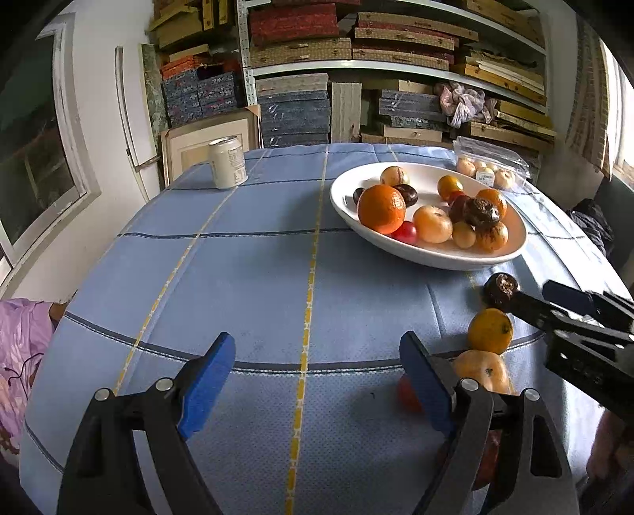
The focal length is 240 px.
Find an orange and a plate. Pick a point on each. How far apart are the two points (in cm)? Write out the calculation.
Orange: pixel (381, 204), depth ≈ 20.1 cm
Plate: pixel (430, 254), depth ≈ 18.4 cm
Offset across the image ≈ 5.8 cm
Depth offset = 20.1 - 18.4 = 1.7 cm
Straight-line distance = √(offset across the image² + depth offset²) = √(5.8² + 1.7²) = 6.0 cm
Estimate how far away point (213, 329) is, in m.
0.188
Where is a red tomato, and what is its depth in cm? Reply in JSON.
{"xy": [408, 399], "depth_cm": 12.3}
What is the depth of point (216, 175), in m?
0.387
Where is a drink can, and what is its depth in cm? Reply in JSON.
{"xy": [225, 151], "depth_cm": 35.8}
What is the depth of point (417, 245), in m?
0.236
